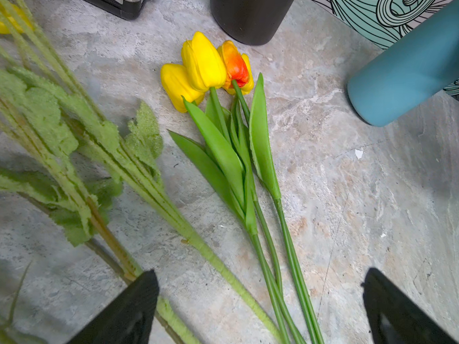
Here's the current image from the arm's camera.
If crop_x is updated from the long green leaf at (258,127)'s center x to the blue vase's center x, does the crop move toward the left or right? right
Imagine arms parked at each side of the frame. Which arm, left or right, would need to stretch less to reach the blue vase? right
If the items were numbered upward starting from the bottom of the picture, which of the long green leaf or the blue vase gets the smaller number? the long green leaf
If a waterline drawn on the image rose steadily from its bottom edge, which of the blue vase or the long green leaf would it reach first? the long green leaf
